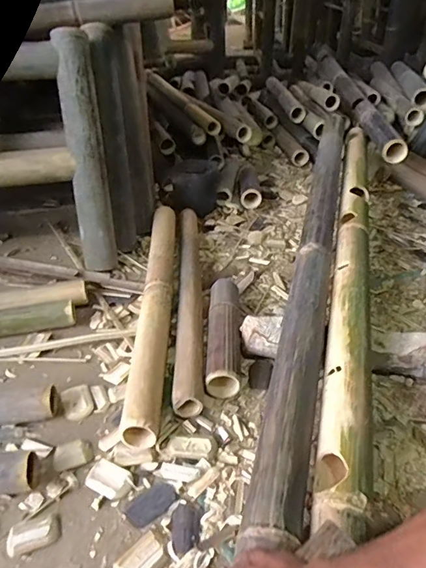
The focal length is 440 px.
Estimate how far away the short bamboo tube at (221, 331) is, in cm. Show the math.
Edges: (225, 278), (221, 399)
Physical span ≈ 21.6 cm
Span in pixels = √((225 − 221)² + (399 − 278)²) = 121 px
Distance from the camera = focal length × physical span ÷ span in pixels = 440 × 21.6 ÷ 121 = 78.5 cm
